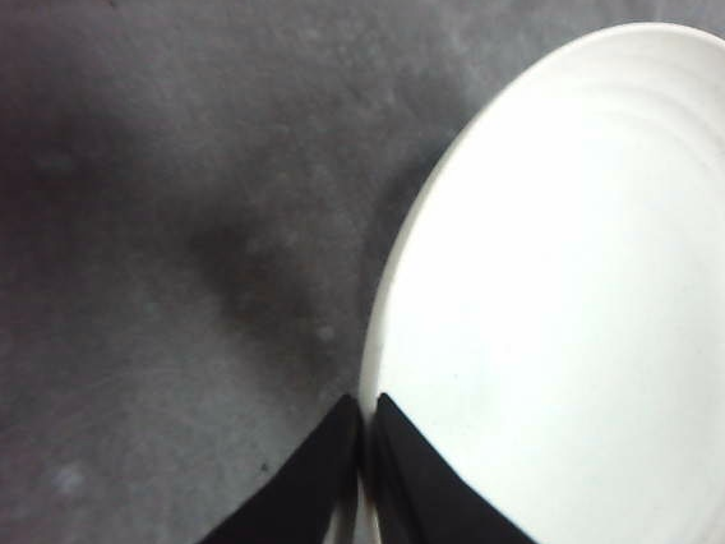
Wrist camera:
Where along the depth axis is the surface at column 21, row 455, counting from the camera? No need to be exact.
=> About 9 inches.
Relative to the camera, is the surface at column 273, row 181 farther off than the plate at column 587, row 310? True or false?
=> true
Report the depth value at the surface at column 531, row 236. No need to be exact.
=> Maybe 6 inches.
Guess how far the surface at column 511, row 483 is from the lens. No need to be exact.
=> Maybe 6 inches.
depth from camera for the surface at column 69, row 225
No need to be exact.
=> About 10 inches.
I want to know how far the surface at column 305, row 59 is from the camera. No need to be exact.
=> I'd say 13 inches.
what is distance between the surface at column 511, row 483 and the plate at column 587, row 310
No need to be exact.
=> My estimate is 2 inches.
